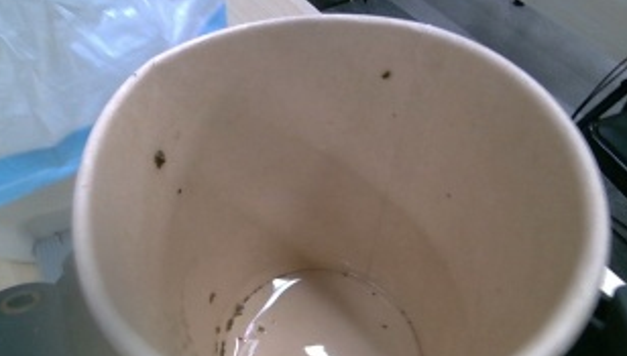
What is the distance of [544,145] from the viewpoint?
81 millimetres

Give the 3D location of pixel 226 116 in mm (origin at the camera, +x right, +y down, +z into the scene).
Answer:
(-22, -15, 109)

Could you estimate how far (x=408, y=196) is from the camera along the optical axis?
0.133 metres

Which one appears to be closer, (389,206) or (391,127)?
(391,127)

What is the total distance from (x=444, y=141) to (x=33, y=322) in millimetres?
88

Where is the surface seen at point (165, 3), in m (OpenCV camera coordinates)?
(-0.061, -0.073, 0.178)

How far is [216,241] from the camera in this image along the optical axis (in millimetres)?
138

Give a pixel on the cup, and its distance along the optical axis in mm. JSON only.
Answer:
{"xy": [336, 173], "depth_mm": 143}

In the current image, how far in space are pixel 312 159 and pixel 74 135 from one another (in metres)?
0.114

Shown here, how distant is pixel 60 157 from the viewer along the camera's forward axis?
186 mm

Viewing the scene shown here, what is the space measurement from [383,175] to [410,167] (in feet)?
0.041

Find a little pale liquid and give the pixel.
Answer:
(316,344)

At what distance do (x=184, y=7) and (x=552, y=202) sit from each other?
16.7 cm

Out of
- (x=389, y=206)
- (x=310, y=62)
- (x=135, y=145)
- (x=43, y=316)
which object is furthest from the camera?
(x=389, y=206)

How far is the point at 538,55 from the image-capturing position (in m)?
1.770

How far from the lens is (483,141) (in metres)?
0.095

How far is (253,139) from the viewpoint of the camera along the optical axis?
0.401 ft

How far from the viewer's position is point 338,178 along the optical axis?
0.474ft

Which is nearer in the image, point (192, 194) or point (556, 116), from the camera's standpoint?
point (556, 116)
